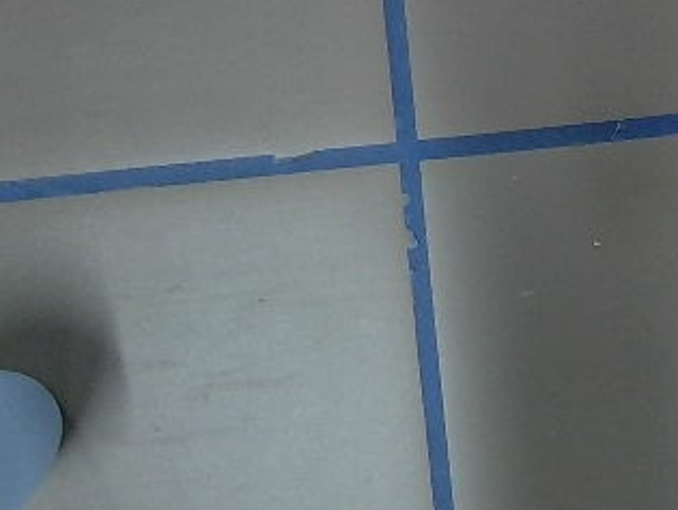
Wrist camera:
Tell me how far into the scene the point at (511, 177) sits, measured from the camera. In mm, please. 474 mm
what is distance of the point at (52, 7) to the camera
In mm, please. 488 mm
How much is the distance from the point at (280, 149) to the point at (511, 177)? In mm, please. 111 mm
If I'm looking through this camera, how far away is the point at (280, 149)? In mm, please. 484 mm
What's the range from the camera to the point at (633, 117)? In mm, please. 463 mm
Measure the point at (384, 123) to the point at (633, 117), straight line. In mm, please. 119 mm
